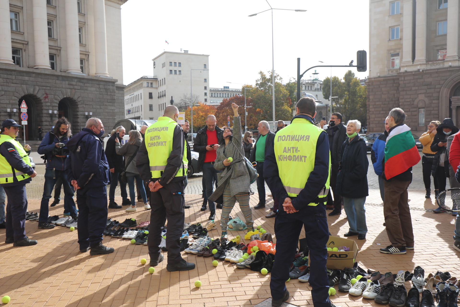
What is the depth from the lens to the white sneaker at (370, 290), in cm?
384.6
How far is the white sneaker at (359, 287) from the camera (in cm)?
396.1
